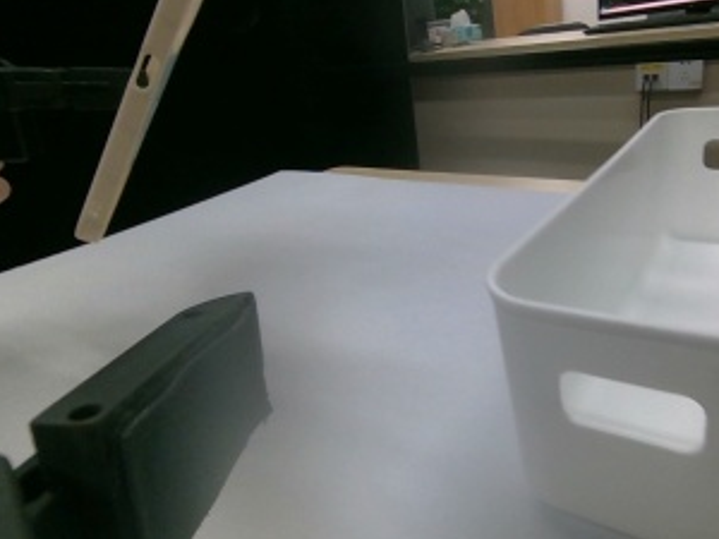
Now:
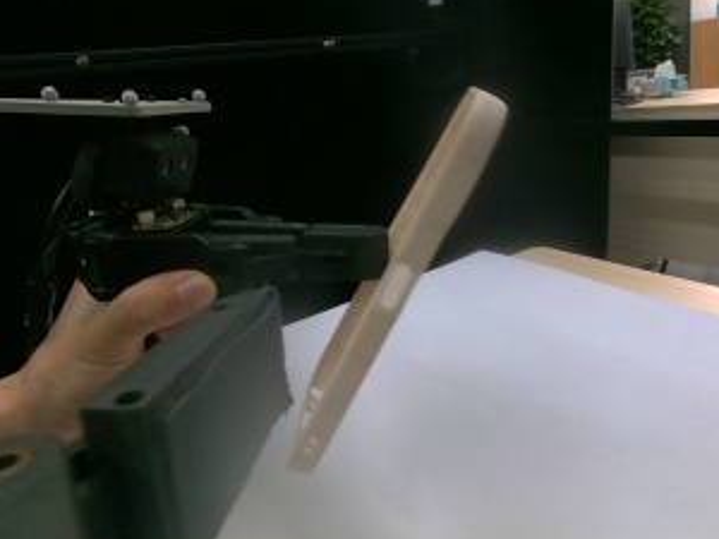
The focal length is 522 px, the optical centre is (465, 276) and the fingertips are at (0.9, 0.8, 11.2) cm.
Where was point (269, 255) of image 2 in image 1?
[35, 81]
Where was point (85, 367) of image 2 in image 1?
out of view
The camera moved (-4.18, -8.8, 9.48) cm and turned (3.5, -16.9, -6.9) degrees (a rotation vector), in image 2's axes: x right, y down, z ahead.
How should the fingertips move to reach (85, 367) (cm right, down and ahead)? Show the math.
Match in image 1: out of view, so can't triangulate
Depth ≈ 22.8 cm
Right of the camera ≈ -16.8 cm
Down from the camera ≈ 4.1 cm
Offset = (right, down, depth) − fingertips = (-16.8, 4.1, 22.8) − (0.9, 0.8, 11.2) = (-17.7, 3.3, 11.6) cm
Between the fingers? no
